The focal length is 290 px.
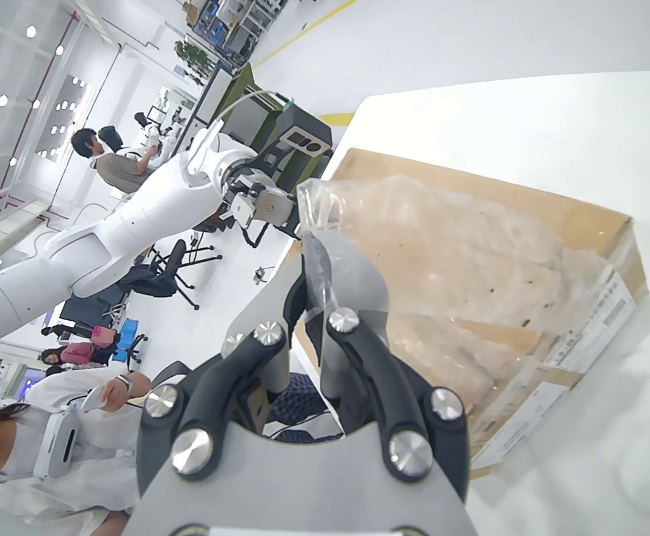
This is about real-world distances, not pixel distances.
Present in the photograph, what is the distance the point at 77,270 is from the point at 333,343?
548 millimetres

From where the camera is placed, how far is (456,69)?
1.42 m

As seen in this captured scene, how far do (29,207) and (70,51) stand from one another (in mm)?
3126

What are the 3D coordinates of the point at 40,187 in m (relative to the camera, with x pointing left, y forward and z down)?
(5.716, 5.133, -1.604)

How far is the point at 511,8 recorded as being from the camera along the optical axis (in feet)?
4.19

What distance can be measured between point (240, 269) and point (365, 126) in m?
1.97

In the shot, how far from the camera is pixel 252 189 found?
0.32 meters

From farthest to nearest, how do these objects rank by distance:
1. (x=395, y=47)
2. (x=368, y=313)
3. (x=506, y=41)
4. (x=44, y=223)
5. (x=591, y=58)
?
(x=44, y=223)
(x=395, y=47)
(x=506, y=41)
(x=591, y=58)
(x=368, y=313)

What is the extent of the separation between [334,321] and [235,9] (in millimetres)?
6273

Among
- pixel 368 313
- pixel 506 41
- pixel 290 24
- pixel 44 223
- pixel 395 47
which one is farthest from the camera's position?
pixel 44 223

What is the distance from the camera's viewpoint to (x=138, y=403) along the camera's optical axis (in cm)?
88.4

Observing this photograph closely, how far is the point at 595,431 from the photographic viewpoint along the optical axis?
0.25 metres

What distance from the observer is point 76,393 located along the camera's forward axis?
0.76m

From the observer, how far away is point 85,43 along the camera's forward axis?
185.41 inches

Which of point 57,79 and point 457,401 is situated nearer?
point 457,401

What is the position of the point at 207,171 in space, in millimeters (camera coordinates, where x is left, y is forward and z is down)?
(174, 402, -140)

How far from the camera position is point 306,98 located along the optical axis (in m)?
2.72

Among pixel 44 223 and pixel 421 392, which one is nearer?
pixel 421 392

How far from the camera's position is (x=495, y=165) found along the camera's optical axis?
40.0 centimetres

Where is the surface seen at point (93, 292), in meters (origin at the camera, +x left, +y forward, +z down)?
(0.408, 0.475, 0.043)

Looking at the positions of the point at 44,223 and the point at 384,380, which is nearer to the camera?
the point at 384,380

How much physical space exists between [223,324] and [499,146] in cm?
225.7

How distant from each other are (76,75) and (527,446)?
25.618 ft
